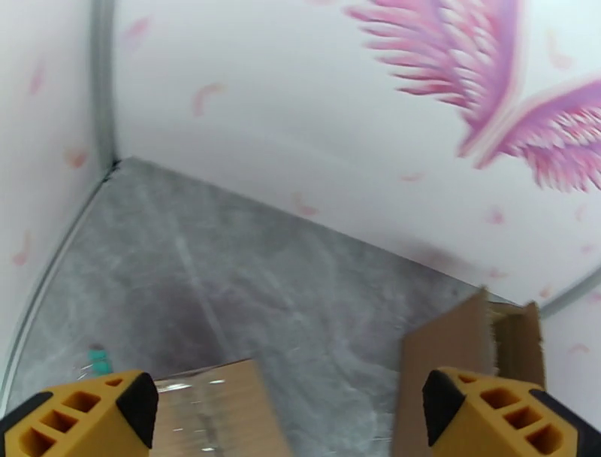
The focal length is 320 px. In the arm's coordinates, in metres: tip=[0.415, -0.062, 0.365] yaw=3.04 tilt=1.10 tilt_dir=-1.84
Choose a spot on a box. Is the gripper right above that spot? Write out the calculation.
Box: at (484, 337)
Spot straight below the gripper: (223, 408)
Offset right in the picture ≈ 0.331 m
Offset up in the picture ≈ 0.073 m
Picture right, in the arm's axes = (cos(yaw), sin(yaw)) = (cos(3.04), sin(3.04)) = (-0.995, 0.101)
Picture up, in the arm's axes = (-sin(yaw), cos(yaw)) = (-0.101, -0.995)
Move = offset right × picture right + offset up × picture up = 0.331 × (-0.995, 0.101) + 0.073 × (-0.101, -0.995) = (-0.337, -0.039) m
Goal = tip + move = (0.415, -0.062) + (-0.337, -0.039) = (0.078, -0.101) m
Distance to move = √((-0.337)² + (-0.039)²) = 0.339 m
Lined up (within 0.02 m)? 0.339 ≥ 0.02, so no
